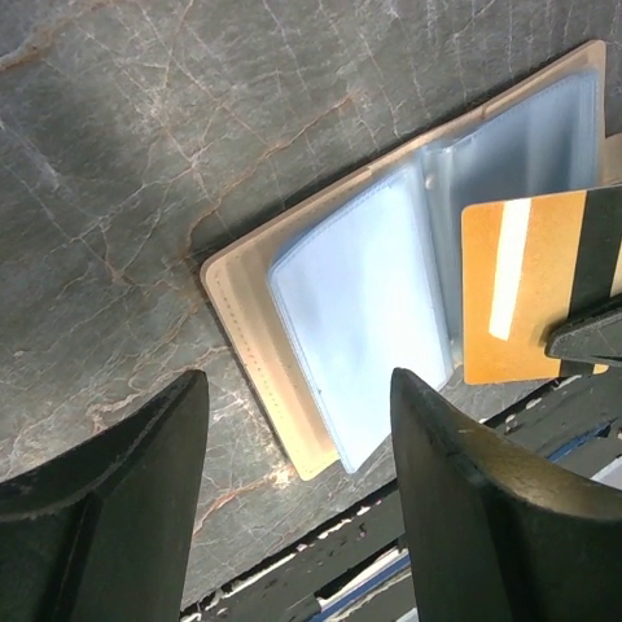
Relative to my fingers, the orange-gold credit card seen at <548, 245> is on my right.
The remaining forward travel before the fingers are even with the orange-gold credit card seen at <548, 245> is 0.045 m.
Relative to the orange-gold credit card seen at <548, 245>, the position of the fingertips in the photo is lower.
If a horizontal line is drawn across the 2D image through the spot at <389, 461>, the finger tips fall above it.
